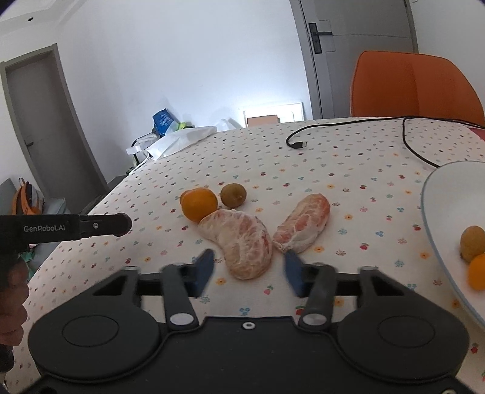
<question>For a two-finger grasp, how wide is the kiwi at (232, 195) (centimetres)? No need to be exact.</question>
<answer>3 cm</answer>
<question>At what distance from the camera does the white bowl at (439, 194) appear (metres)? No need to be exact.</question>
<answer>0.14 m</answer>
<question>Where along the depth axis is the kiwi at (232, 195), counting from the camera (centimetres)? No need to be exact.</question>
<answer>24 cm</answer>
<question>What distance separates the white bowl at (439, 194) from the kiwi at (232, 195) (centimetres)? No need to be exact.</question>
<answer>20 cm</answer>
